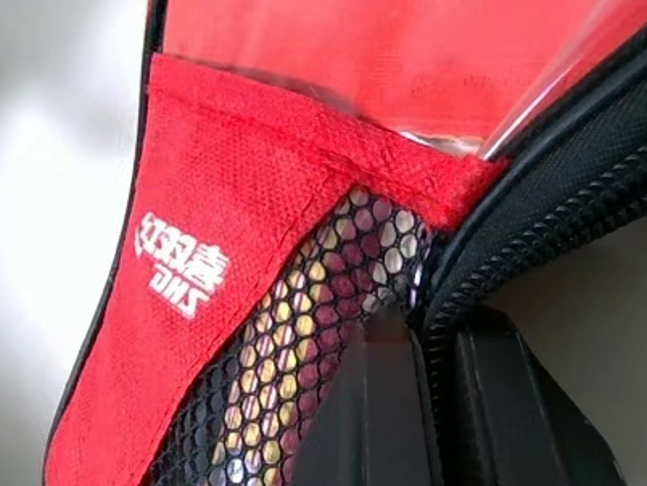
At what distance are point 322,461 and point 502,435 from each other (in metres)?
0.019

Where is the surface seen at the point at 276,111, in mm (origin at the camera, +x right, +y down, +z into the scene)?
(-8, -23, 115)

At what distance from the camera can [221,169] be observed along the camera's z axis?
123mm

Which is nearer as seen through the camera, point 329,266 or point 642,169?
point 642,169

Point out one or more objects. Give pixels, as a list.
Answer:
- mesh (271, 412)

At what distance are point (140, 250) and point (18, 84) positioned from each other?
173mm

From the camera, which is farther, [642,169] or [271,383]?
[271,383]

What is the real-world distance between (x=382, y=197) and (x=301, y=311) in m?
0.023

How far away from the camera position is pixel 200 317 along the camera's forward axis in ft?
0.398

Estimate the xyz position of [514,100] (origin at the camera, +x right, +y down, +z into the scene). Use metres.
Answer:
(0.027, -0.020, 0.089)

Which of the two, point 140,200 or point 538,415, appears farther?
point 140,200

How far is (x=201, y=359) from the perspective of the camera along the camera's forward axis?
4.69 inches

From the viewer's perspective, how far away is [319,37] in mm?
121

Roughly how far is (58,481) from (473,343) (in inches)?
4.94

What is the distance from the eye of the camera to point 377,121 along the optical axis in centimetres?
10.7

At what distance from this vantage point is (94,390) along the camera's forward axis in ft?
0.487

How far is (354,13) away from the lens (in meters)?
0.114

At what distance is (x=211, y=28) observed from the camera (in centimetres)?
14.6
